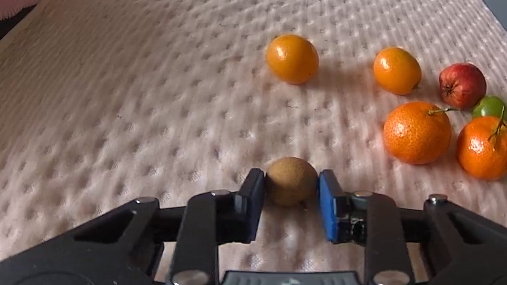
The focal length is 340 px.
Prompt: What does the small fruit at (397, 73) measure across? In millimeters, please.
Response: 34 mm.

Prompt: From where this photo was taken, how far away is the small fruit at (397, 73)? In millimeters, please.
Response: 221 mm.

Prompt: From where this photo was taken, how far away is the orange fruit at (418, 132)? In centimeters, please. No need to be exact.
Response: 17 cm.

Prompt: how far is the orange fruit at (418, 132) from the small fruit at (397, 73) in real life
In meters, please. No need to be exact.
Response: 0.06 m.

